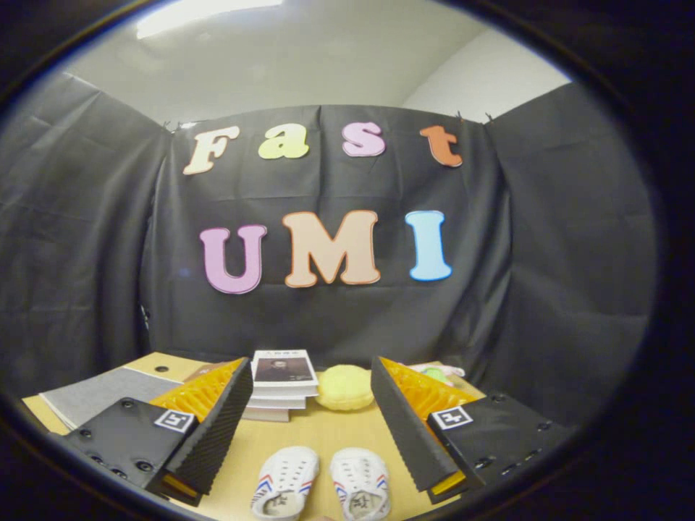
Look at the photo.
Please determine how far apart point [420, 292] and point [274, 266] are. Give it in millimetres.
About 613 mm.
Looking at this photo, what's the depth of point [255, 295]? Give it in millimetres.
About 933 mm.
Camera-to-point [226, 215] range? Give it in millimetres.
About 965 mm.
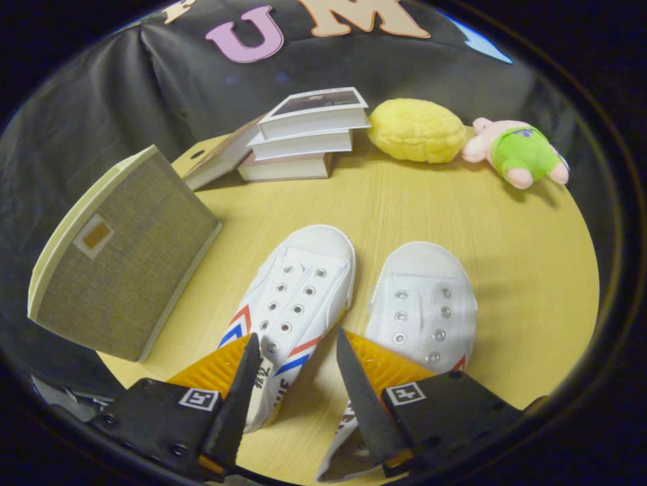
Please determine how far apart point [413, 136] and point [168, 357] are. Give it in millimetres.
About 478 mm.
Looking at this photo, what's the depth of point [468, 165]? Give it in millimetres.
About 301 mm.
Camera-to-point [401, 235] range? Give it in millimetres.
About 239 mm.
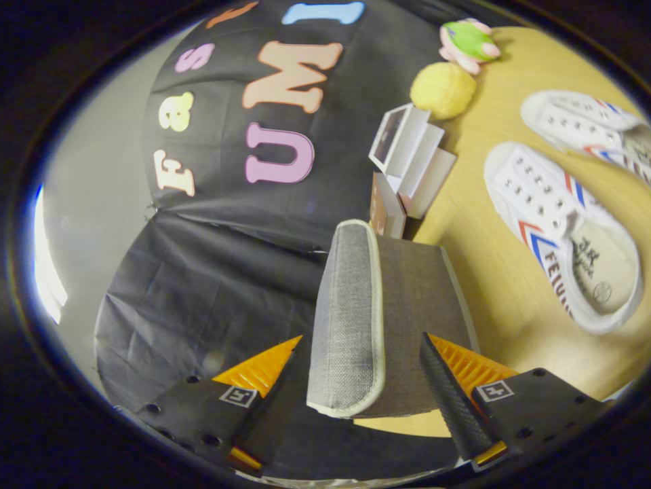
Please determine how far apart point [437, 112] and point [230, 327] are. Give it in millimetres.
About 1103 mm.
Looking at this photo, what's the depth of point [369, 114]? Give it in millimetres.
About 689 mm.
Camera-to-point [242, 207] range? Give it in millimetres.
About 1159 mm.
